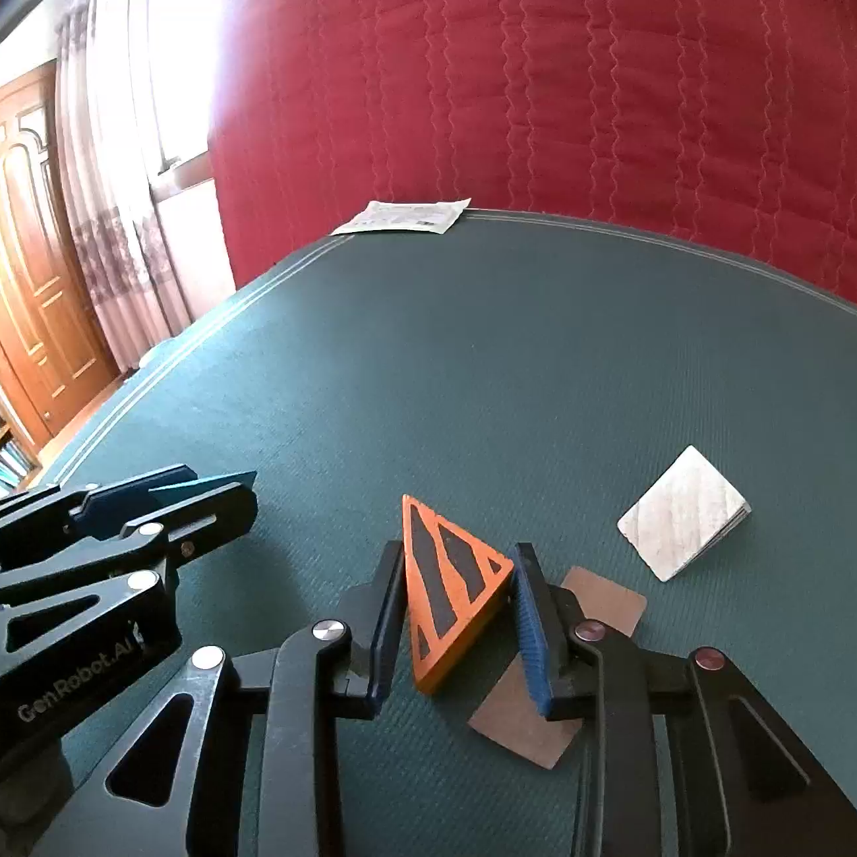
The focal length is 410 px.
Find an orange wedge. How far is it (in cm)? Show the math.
Location: (449, 594)
Edge pixels: (408, 595), (506, 588)
Size in pixels = √((506 - 408)² + (595 - 588)²) = 98 px
Real size ≈ 2.6 cm
Depth = focal length · real size / size in pixels = 410 · 2.6 / 98 = 10.9 cm
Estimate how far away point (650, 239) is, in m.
0.348
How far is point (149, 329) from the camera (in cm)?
143.5
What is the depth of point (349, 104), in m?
0.398
